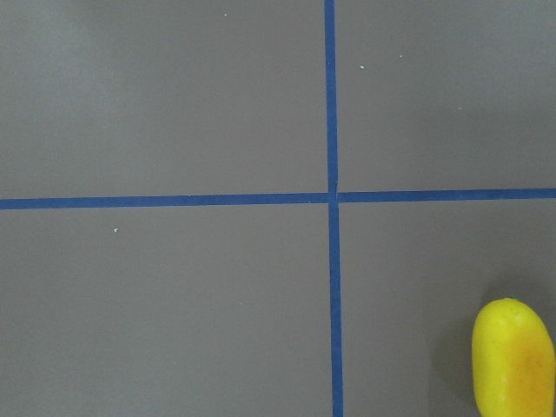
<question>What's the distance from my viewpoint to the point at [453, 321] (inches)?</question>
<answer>14.8 inches</answer>
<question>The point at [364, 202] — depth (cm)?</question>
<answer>38.7 centimeters</answer>
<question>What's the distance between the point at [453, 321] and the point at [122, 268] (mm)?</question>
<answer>316 millimeters</answer>
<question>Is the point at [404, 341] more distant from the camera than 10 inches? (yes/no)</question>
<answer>yes</answer>
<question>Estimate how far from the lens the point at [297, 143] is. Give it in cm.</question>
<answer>39.2 centimeters</answer>
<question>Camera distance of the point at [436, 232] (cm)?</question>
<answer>38.3 centimeters</answer>
